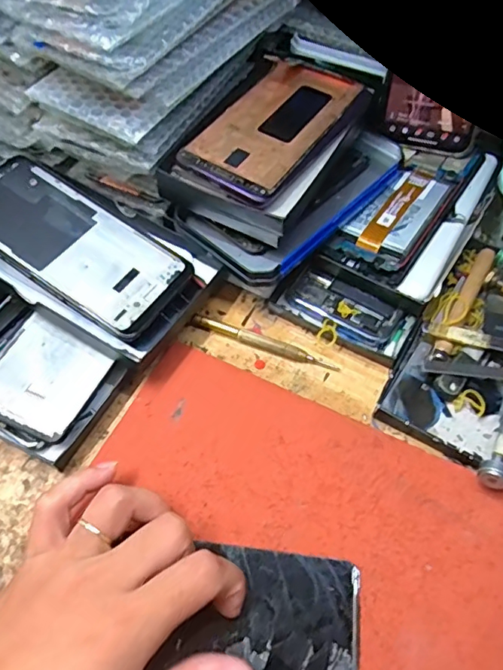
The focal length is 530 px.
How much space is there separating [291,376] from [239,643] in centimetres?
16.0

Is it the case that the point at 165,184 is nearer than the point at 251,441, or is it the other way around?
the point at 251,441

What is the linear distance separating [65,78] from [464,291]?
30.7 centimetres

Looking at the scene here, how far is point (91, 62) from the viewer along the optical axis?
1.000 feet

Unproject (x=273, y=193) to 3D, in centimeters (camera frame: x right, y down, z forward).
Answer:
(1.4, -9.1, 33.9)

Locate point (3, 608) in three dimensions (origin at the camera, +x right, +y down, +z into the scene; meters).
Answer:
(-0.115, 0.127, 0.245)

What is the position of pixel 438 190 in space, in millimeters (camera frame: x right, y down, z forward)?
(140, -108, 394)

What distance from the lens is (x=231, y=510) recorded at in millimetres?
303

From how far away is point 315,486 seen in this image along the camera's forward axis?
0.31 meters

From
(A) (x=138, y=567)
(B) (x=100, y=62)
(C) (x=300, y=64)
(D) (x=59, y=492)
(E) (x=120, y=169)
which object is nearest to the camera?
(A) (x=138, y=567)

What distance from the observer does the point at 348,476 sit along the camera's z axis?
31.6 centimetres

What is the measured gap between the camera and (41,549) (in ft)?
0.85

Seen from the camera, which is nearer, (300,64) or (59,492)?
(59,492)

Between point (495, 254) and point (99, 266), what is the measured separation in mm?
284

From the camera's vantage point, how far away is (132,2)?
30.0 cm

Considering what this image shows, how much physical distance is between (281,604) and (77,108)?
12.37 inches

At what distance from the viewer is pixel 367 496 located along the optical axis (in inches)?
12.18

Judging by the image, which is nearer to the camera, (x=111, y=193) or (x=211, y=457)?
(x=211, y=457)

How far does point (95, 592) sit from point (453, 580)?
18.7 centimetres

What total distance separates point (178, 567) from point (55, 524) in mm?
69

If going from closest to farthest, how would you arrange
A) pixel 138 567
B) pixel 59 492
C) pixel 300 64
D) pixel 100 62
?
pixel 138 567 < pixel 59 492 < pixel 100 62 < pixel 300 64

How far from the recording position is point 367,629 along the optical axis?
0.27 meters

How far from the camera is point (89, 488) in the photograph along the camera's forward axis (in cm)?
28.1
